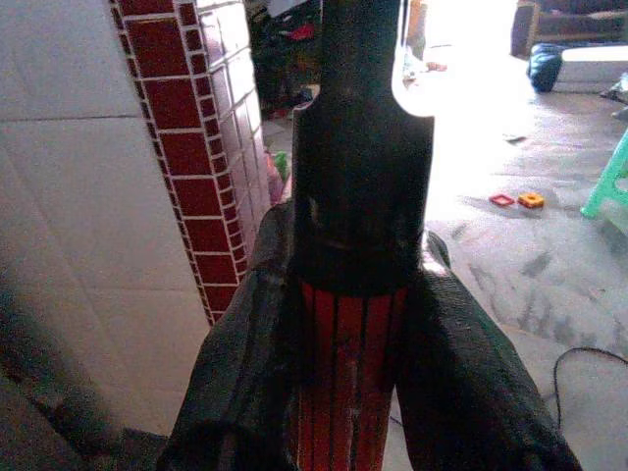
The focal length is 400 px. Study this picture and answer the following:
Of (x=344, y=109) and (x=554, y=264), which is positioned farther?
(x=554, y=264)

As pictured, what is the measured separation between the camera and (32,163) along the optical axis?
443 mm

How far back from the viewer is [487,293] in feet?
3.694

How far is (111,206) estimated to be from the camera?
0.460 m

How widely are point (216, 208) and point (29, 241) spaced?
0.926ft

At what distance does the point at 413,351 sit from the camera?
0.220 feet

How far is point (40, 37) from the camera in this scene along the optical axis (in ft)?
1.173

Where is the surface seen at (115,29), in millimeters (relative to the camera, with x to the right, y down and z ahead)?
(-173, -177, 343)

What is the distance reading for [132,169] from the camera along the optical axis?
42.5cm

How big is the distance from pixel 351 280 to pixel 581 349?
1124 mm

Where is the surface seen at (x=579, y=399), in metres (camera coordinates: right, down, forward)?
(0.575, 0.360, 0.866)

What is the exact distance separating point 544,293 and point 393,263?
4.001 feet

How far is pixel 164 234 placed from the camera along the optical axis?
468 mm

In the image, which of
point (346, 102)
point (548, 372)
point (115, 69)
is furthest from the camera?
point (548, 372)

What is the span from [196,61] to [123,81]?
0.076 meters

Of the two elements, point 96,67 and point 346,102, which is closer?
point 346,102

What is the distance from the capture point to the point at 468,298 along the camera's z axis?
66 millimetres

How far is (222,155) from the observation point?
40.4cm

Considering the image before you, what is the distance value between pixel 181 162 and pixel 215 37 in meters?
0.124

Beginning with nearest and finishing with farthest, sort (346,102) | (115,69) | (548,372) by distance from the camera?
(346,102)
(115,69)
(548,372)

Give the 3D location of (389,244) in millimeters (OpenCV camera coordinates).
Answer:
(12, 2, 64)

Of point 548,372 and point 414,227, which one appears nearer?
point 414,227

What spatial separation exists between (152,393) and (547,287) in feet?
3.408
